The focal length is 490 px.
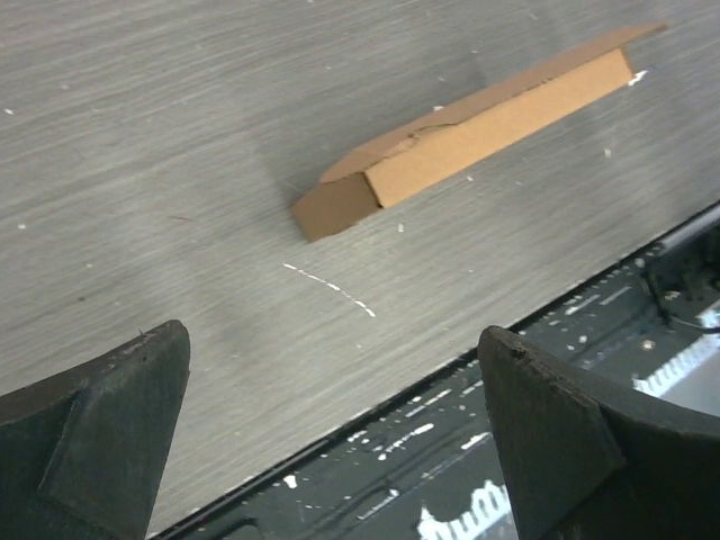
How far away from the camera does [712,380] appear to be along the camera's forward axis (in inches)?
19.77

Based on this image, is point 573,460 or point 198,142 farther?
point 198,142

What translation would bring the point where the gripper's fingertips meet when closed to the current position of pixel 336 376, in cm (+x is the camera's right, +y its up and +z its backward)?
(-0.9, -6.1, -21.4)

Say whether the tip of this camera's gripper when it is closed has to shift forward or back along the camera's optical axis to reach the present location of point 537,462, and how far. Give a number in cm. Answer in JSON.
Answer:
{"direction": "back", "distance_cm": 4.3}

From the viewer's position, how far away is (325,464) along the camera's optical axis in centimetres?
35.6

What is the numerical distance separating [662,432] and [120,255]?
319 millimetres

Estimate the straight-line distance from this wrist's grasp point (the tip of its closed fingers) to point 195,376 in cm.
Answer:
21.3

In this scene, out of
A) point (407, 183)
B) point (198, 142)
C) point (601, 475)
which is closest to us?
point (601, 475)

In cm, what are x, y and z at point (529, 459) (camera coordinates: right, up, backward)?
(3.8, -4.2, -10.9)

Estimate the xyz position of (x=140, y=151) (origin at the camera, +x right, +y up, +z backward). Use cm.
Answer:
(-14.9, 8.0, -32.2)

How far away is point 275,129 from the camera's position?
1.168 feet

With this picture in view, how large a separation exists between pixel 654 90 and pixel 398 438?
427 millimetres

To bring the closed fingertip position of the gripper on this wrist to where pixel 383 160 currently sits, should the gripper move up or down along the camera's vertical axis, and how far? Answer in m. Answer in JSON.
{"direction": "up", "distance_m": 0.072}

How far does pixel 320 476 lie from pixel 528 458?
0.901ft

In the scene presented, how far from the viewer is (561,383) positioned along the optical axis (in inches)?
3.73

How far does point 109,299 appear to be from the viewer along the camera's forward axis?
31.0 centimetres

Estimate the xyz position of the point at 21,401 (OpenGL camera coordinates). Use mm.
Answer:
(-59, -23, -81)

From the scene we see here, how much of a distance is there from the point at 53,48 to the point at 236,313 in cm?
21.0

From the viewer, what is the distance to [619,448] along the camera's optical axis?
7.5cm

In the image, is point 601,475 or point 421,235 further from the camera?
point 421,235

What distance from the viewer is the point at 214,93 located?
0.342m

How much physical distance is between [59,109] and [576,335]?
17.54 inches

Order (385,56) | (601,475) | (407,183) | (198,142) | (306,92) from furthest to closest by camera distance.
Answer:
(385,56)
(306,92)
(198,142)
(407,183)
(601,475)

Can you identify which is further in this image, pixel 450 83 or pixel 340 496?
pixel 450 83

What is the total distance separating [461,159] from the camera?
0.839 feet

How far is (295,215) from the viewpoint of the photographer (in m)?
0.358

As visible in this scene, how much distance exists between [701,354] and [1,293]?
1.988 feet
